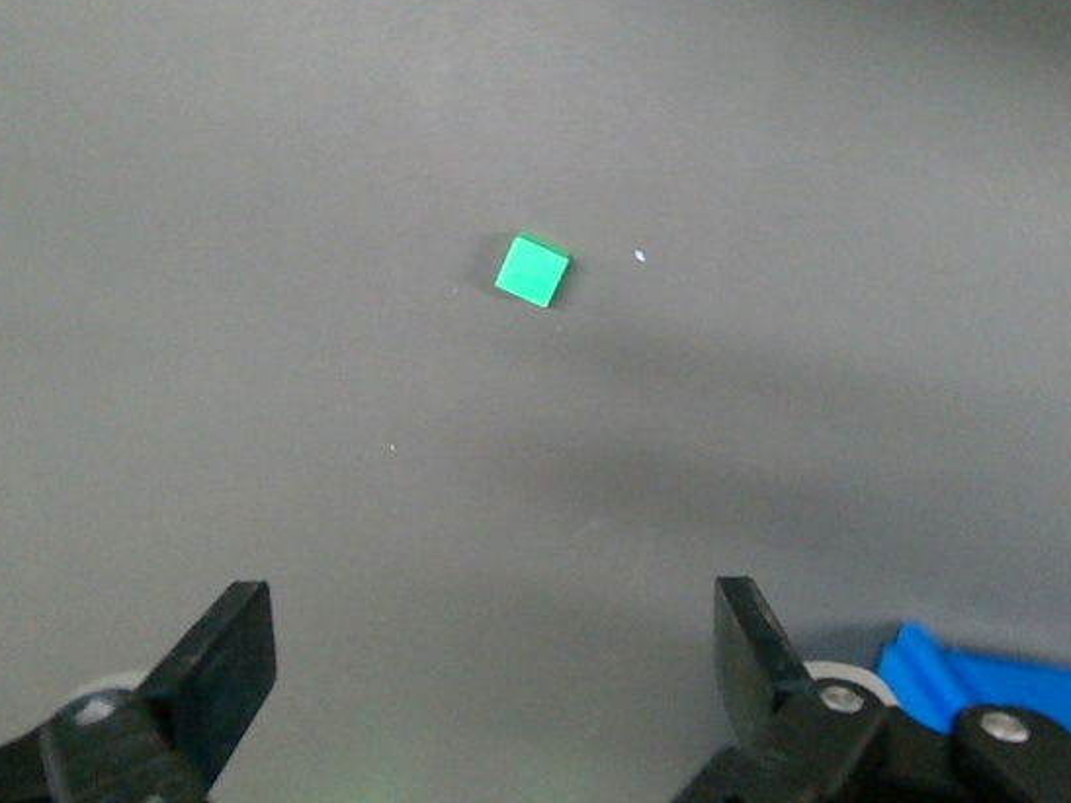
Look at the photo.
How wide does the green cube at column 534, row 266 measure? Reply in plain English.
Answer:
About 4.0 centimeters, judging by the image.
